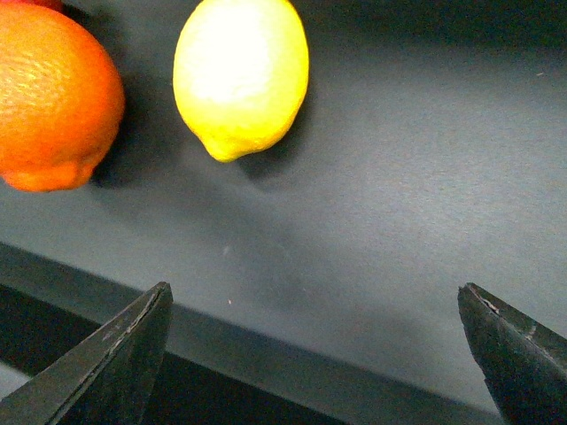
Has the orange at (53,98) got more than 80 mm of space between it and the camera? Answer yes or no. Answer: Yes
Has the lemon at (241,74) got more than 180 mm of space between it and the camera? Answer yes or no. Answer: No
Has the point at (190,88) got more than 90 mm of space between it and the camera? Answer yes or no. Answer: Yes
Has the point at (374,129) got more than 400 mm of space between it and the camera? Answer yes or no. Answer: No
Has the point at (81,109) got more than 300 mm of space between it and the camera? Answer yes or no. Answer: No
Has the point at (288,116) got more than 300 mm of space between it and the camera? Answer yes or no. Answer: No
